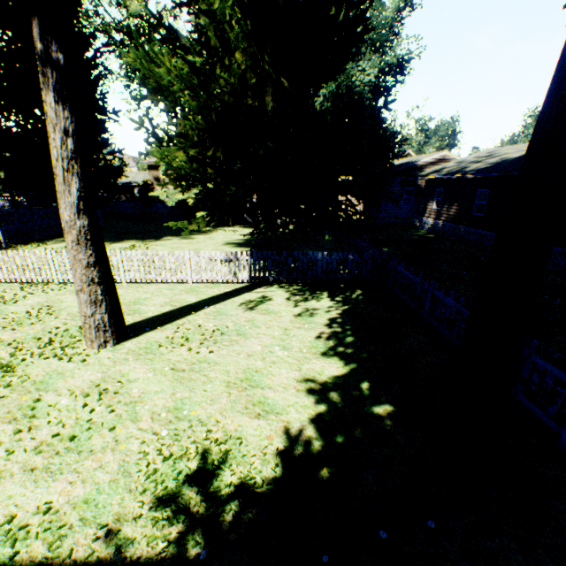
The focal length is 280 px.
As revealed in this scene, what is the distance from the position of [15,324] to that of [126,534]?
24.4 ft

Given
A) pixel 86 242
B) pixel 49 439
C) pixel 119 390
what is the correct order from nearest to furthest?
pixel 49 439 → pixel 119 390 → pixel 86 242

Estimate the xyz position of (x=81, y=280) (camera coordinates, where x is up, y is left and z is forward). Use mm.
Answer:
(48, 4357, 6129)

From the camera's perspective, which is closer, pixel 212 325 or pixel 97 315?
pixel 97 315

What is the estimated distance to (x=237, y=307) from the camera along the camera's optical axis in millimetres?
9008

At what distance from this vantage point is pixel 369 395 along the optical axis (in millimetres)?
5301

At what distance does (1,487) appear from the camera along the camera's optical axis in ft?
11.8

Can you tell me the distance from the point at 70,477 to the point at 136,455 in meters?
0.79

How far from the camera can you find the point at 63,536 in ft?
10.2

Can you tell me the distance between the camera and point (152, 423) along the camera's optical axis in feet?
15.1

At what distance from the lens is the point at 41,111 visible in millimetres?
24531

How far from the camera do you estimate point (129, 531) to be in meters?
3.18

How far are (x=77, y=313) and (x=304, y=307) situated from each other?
6.85m

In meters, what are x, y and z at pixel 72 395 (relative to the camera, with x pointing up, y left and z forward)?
(-2.06, 3.86, 5.18)

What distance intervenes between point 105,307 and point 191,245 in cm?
1187

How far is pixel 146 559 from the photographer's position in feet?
9.66

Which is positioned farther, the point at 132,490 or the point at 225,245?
the point at 225,245

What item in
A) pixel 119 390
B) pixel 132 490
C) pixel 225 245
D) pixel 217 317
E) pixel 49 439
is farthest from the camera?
pixel 225 245

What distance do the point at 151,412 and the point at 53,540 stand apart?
189cm

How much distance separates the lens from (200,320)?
8.10 metres

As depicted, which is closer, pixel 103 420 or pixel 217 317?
pixel 103 420

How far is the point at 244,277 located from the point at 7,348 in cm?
682

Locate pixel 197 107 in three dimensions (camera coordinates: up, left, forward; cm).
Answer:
(608, 296, 980)
